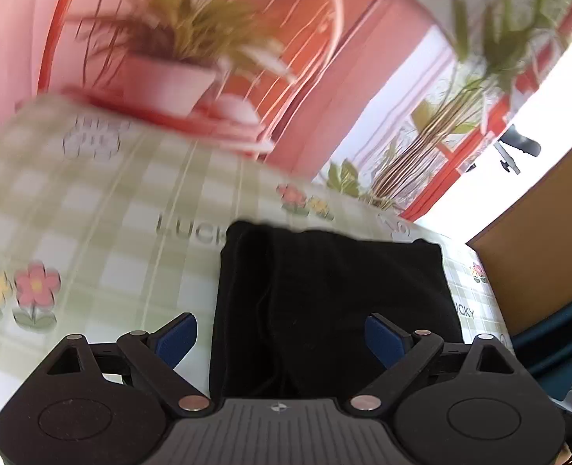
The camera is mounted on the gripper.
depth separation the point at (x=149, y=139) to the point at (x=384, y=230)	11.6 centimetres.
3D distance between the point at (x=149, y=139) and the point at (x=463, y=223)	74.8 centimetres.
the point at (x=324, y=444) ↔ the point at (x=510, y=162) distance	75.9 centimetres.
shallower of the point at (x=463, y=223) and the point at (x=297, y=178)	The point at (x=297, y=178).
